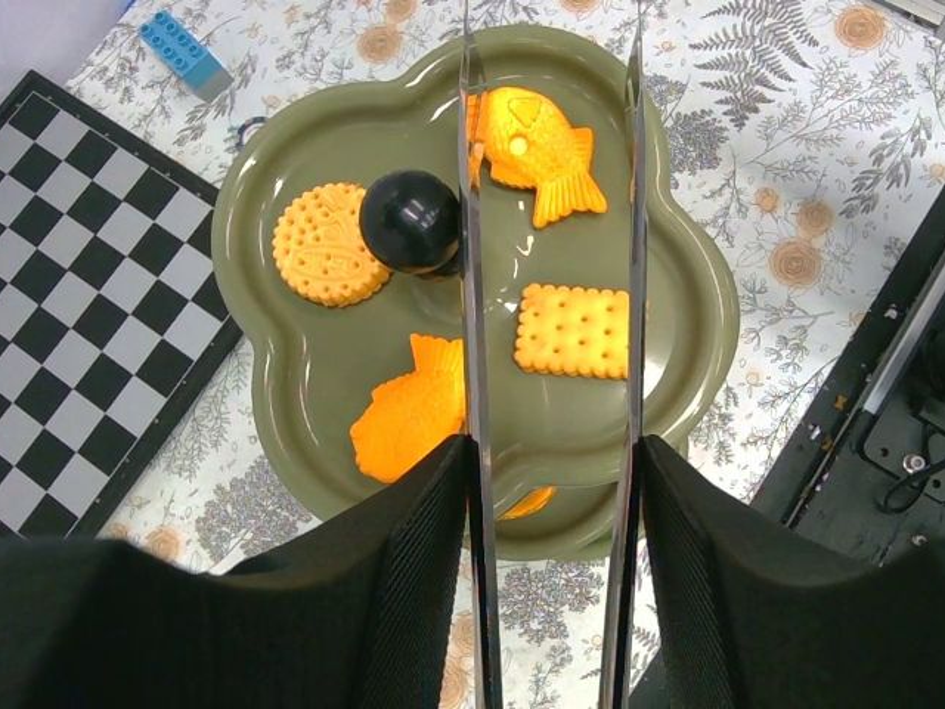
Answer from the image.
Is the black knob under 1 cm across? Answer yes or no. No
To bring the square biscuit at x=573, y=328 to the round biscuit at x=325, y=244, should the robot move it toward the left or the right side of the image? left
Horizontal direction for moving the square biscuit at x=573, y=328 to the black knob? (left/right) left
